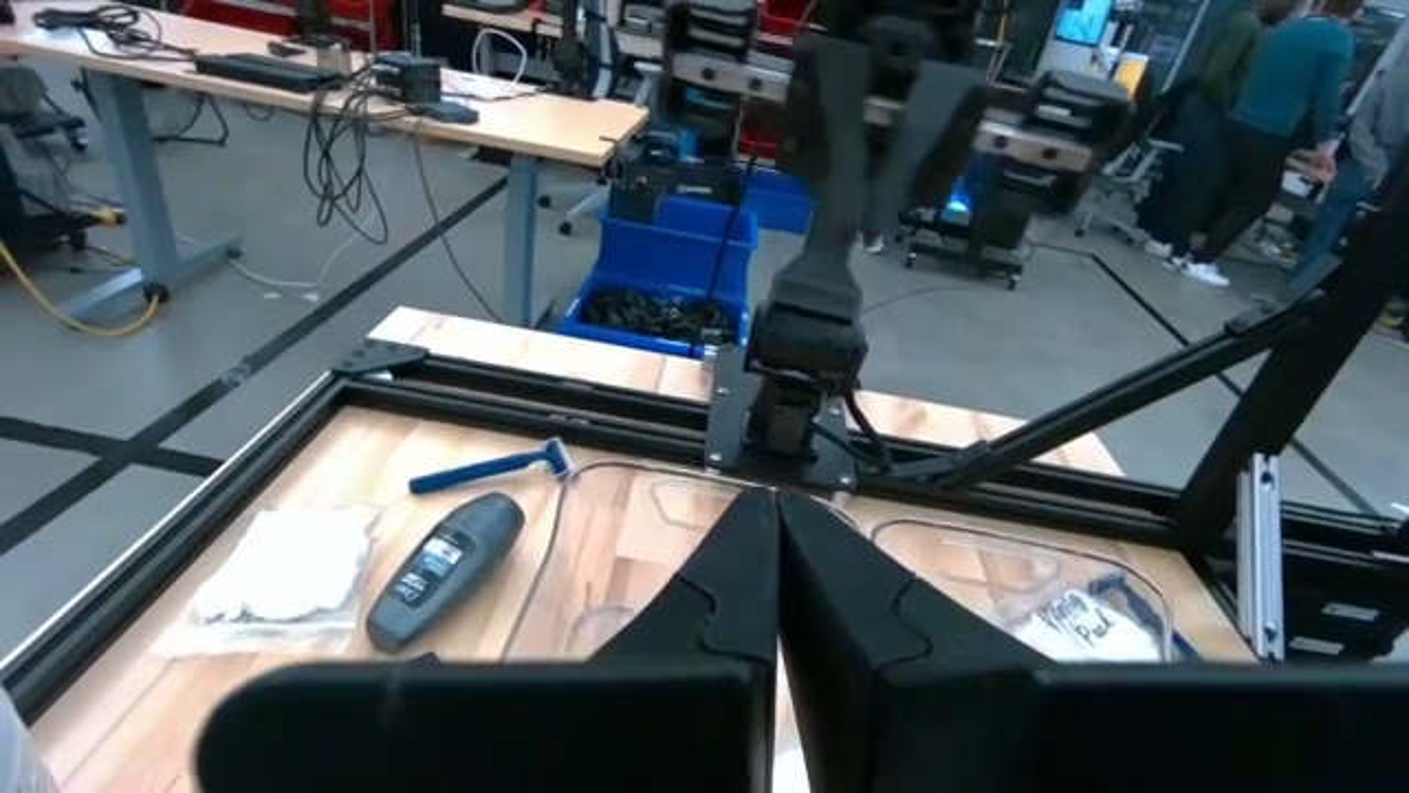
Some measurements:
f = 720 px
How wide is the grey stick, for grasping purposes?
Somewhere near 42 mm.
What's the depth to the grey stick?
It's about 420 mm away.
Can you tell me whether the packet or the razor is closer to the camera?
It looks like the packet is nearer.
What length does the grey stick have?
That's around 116 mm.
